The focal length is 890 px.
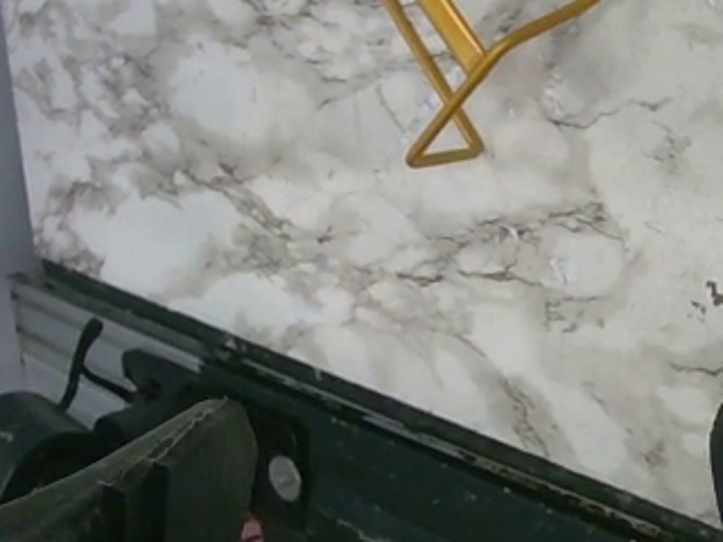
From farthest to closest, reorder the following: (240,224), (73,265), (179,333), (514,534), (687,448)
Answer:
(73,265)
(179,333)
(240,224)
(514,534)
(687,448)

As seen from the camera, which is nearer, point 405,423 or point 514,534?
point 514,534

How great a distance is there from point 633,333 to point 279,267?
0.753 ft

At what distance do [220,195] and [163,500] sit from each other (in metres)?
0.429

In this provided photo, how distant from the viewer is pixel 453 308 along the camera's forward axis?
1.338 feet

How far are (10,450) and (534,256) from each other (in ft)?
0.994

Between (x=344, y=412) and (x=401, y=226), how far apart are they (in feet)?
0.402

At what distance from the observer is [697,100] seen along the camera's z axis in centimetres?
29.6

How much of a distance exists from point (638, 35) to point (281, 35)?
0.689 ft

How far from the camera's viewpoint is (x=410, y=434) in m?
0.454

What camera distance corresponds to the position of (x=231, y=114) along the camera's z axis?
51.1 cm

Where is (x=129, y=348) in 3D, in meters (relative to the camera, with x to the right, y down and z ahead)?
(-0.159, 0.055, 0.653)

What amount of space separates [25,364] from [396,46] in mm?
546

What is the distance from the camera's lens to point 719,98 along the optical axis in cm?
28.9

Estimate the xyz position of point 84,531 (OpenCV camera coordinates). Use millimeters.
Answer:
(-29, 28, 99)

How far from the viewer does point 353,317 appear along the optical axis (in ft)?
1.527

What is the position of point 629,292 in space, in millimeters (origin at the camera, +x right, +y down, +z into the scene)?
(103, 8, 332)

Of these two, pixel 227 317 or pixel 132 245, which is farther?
pixel 132 245

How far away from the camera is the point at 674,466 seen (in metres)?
0.331

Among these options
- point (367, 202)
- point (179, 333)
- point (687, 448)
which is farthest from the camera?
point (179, 333)

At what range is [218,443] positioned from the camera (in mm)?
138

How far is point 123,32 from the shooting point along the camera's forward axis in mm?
581

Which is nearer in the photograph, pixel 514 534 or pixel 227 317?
pixel 514 534
